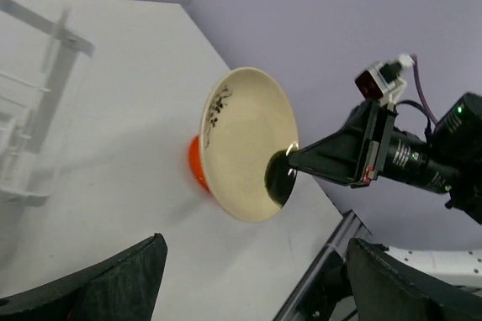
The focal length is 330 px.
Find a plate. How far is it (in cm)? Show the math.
Position in the image: (247, 138)
Edge pixels: (248, 67), (248, 221)
Size in the image = 221 − 67 = 154 px
Actual size ≈ 14.5 cm
Distance from the camera = focal length × actual size / size in the image = 330 × 14.5 / 154 = 31.1 cm
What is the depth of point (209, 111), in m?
0.280
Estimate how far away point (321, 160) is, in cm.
38.1
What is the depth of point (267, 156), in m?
0.361
